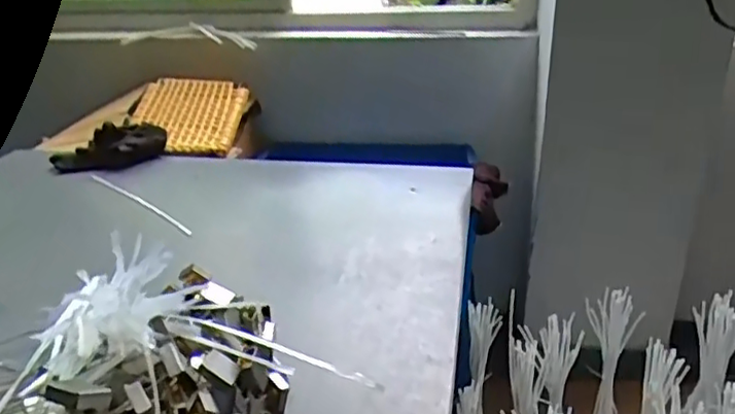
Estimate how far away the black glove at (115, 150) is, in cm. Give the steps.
Edge pixels: (49, 157), (164, 149)
True size ~ 25.2 cm
Apparent size = sqrt((164 - 49)**2 + (157 - 149)**2) = 115 px
Focal length ~ 660 px
Distance = focal length * true size / apparent size = 660 * 25.2 / 115 = 144.6 cm
